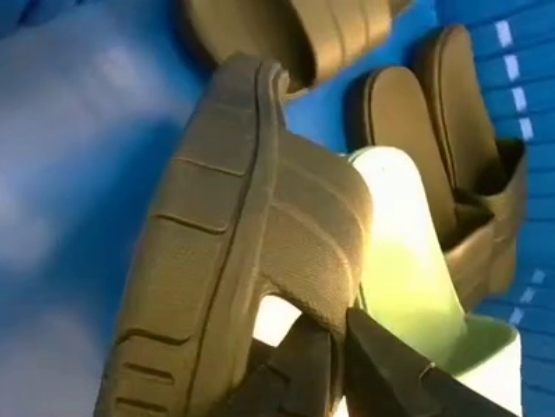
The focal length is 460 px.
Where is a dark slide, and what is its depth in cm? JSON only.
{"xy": [485, 166], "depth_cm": 46.2}
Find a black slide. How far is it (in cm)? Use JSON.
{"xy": [258, 223], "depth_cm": 9.7}
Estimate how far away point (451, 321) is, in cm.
30.8
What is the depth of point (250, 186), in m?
0.102
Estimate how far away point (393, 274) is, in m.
0.290
